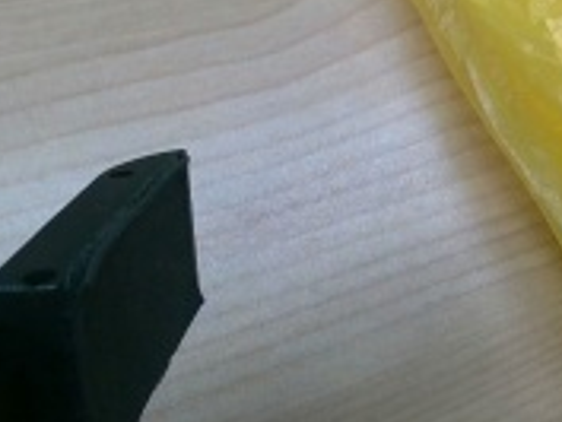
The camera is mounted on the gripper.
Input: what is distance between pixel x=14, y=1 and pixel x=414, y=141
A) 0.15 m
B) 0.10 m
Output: B) 0.10 m
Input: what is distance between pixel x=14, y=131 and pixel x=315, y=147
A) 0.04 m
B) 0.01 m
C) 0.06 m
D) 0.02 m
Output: C) 0.06 m
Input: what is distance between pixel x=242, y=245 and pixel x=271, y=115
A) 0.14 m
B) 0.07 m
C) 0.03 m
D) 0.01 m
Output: C) 0.03 m
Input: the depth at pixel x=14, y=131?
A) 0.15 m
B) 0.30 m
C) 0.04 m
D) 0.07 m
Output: A) 0.15 m
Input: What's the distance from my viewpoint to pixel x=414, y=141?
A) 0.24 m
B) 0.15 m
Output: B) 0.15 m
